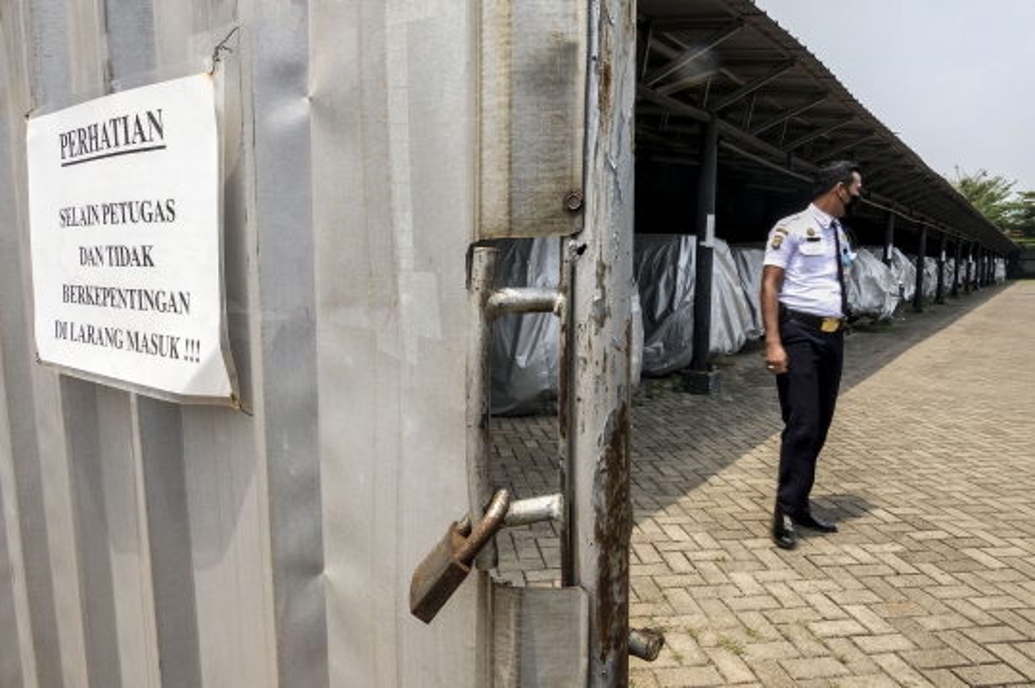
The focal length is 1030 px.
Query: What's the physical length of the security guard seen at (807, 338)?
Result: Roughly 1.73 m.
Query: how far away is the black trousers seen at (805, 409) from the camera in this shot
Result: Roughly 4.57 m.
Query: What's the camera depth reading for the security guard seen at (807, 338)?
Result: Roughly 4.55 m.
